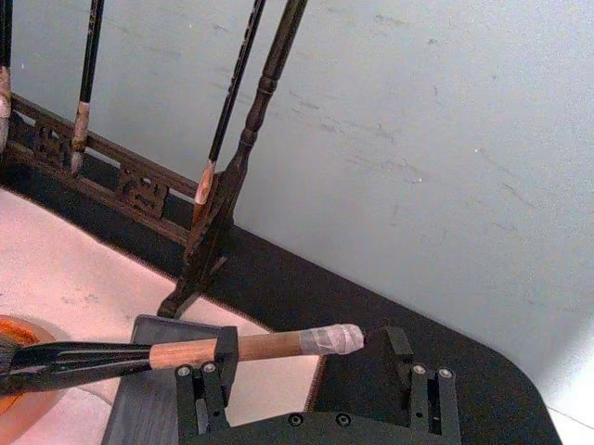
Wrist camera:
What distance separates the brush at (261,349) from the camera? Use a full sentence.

Seen from the camera, the brush at (261,349) lies at a depth of 0.19 m.

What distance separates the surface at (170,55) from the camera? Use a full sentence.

Seen from the camera, the surface at (170,55) lies at a depth of 0.44 m.

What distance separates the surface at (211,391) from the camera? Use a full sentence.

Seen from the camera, the surface at (211,391) lies at a depth of 0.13 m.

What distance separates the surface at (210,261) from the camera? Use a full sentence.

Seen from the camera, the surface at (210,261) lies at a depth of 0.33 m.

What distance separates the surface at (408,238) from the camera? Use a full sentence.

Seen from the camera, the surface at (408,238) lies at a depth of 0.44 m.

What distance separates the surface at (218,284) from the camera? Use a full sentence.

Seen from the camera, the surface at (218,284) lies at a depth of 0.38 m.

